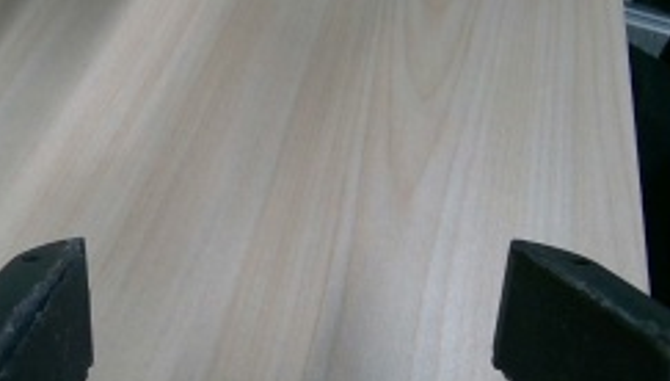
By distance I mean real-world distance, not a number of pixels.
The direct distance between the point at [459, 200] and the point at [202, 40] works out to 9.4 centimetres.
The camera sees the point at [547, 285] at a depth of 8.2 centimetres.
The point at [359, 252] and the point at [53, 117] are 9.4 centimetres apart.
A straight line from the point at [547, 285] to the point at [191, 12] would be 15.6 centimetres long.
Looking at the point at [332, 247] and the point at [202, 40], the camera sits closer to the point at [332, 247].
